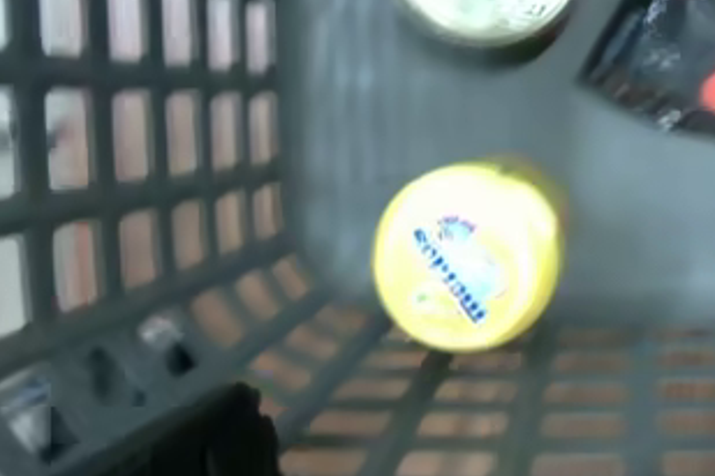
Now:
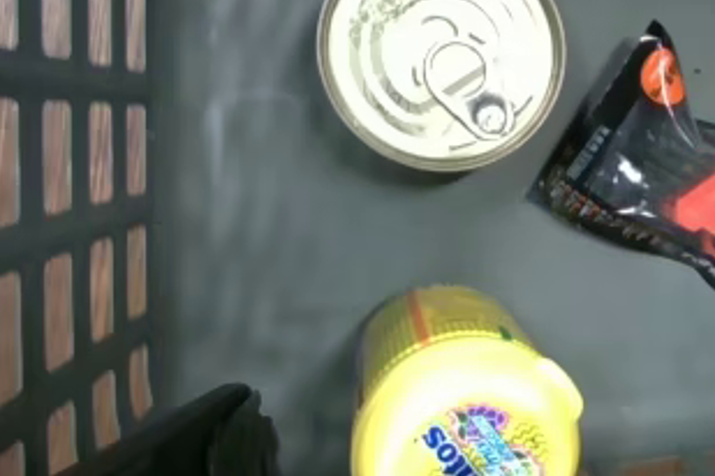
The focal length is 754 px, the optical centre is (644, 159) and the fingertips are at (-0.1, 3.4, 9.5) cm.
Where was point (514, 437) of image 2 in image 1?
[485, 246]
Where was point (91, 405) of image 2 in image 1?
[214, 213]
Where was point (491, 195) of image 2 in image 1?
[549, 79]
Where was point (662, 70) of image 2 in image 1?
out of view
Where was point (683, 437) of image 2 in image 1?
out of view
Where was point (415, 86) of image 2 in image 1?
out of view
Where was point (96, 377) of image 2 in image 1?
[219, 194]
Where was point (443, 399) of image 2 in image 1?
[430, 208]
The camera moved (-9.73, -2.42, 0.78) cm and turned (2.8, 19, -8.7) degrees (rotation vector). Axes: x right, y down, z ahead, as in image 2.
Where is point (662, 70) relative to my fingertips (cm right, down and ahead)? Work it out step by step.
Match in image 1: out of view, so can't triangulate
Estimated depth ~ 26.8 cm
Right of the camera = (x - centre x) * depth / focal length = (662 - 644) * 26.8 / 754 = 0.6 cm
Down from the camera = (y - centre y) * depth / focal length = (70 - 159) * 26.8 / 754 = -3.2 cm
Offset = (right, down, depth) - fingertips = (0.6, -3.2, 26.8) - (-0.1, 3.4, 9.5) = (0.7, -6.6, 17.3) cm
Between the fingers? no
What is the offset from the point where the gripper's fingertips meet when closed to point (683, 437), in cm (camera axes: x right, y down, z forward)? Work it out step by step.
Match in image 1: out of view, so can't triangulate
Estimated depth ~ 29.2 cm
Right of the camera = (x - centre x) * depth / focal length = (683 - 644) * 29.2 / 754 = 1.5 cm
Down from the camera = (y - centre y) * depth / focal length = (437 - 159) * 29.2 / 754 = 10.8 cm
Offset = (right, down, depth) - fingertips = (1.5, 10.8, 29.2) - (-0.1, 3.4, 9.5) = (1.6, 7.4, 19.7) cm
Between the fingers? no
